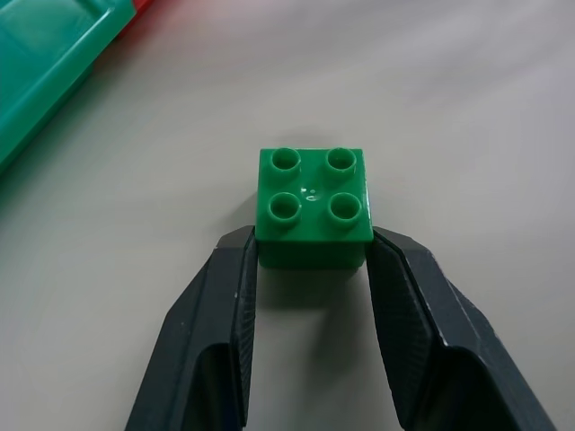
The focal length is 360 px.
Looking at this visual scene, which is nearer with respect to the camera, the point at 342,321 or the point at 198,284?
the point at 198,284

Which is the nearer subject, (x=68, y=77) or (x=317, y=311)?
(x=317, y=311)

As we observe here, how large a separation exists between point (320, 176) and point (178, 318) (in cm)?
5.6

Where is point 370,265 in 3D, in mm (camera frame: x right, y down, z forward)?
(24, 14, 101)

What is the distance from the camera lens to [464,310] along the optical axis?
64 millimetres

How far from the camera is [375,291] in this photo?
101 mm

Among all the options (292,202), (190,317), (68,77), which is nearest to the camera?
(190,317)

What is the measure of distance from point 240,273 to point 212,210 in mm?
41

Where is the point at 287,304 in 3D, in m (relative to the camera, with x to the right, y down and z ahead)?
(0.000, 0.025, 0.102)

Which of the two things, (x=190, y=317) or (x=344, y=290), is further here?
(x=344, y=290)

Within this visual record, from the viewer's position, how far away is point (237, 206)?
4.40 inches

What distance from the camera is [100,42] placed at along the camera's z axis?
0.145m

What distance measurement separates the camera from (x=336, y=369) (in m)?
0.097

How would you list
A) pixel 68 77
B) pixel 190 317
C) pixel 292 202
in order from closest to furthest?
pixel 190 317 → pixel 292 202 → pixel 68 77

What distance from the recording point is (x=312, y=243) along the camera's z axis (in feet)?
0.315

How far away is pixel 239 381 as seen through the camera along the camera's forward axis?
66mm

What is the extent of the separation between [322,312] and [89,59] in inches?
5.33

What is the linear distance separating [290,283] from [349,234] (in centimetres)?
2.3

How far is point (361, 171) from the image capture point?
0.101m

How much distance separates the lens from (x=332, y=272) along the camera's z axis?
0.102 m

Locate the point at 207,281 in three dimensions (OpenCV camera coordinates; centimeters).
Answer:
(-1.6, 1.3, 7.2)

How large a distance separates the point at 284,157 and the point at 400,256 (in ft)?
0.146

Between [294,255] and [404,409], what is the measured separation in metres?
0.047
